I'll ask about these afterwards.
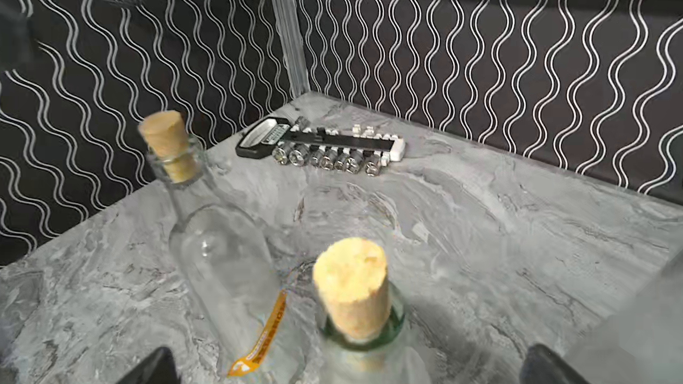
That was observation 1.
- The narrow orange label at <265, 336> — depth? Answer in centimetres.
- Approx. 29 cm
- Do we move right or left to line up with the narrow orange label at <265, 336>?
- Left
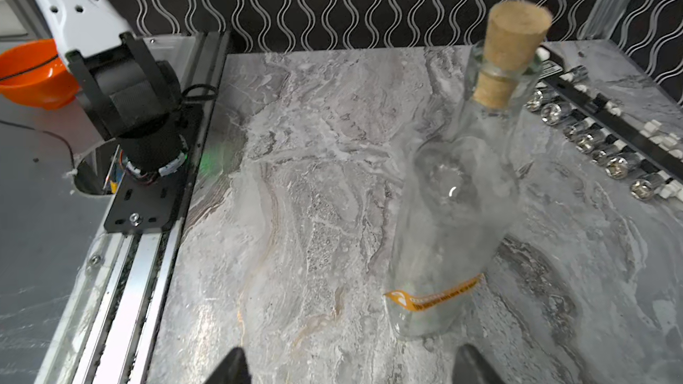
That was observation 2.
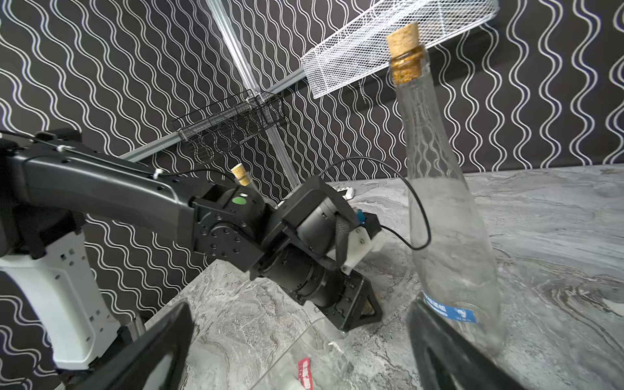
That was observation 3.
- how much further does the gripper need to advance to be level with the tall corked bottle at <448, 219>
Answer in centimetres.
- Approx. 10 cm
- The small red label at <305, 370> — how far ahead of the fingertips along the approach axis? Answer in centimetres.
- Approx. 12 cm
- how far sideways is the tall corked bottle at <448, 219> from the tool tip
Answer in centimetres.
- 13 cm to the right
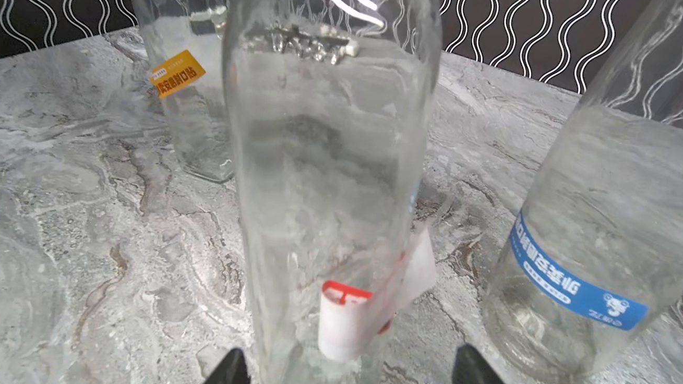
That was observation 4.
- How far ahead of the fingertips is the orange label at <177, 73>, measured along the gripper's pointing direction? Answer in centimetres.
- Approx. 20 cm
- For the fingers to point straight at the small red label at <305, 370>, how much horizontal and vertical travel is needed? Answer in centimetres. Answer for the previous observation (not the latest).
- 0 cm to the right; 28 cm down
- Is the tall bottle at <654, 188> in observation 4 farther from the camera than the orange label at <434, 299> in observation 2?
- Nope
